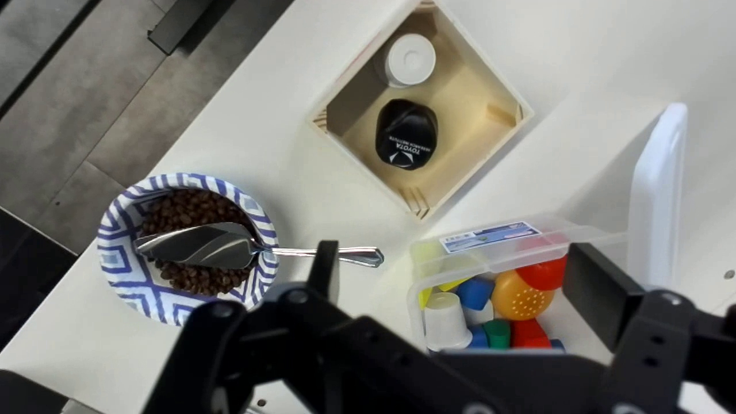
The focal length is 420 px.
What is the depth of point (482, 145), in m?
0.363
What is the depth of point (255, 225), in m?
0.367
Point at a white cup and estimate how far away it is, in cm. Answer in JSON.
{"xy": [448, 334], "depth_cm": 42.2}
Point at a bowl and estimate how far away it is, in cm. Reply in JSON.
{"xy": [167, 303], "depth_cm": 40.3}
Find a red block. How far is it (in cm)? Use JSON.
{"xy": [527, 332], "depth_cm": 45.6}
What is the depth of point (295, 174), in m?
0.396
